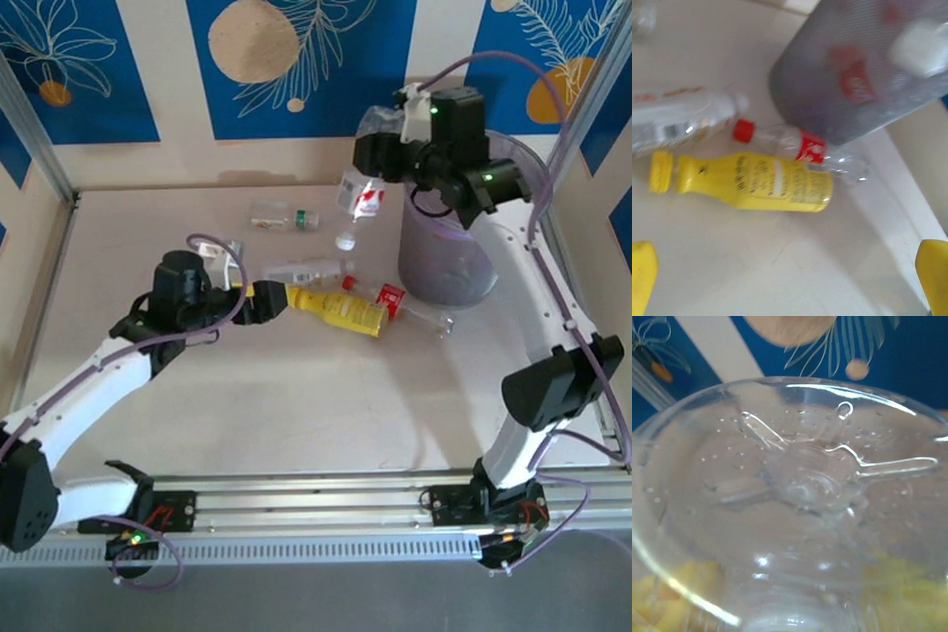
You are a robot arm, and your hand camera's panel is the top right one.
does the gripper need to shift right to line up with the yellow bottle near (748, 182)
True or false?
False
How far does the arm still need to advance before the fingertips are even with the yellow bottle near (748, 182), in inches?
Approximately 7 in
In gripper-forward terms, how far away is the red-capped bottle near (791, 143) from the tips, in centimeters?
Approximately 26 cm
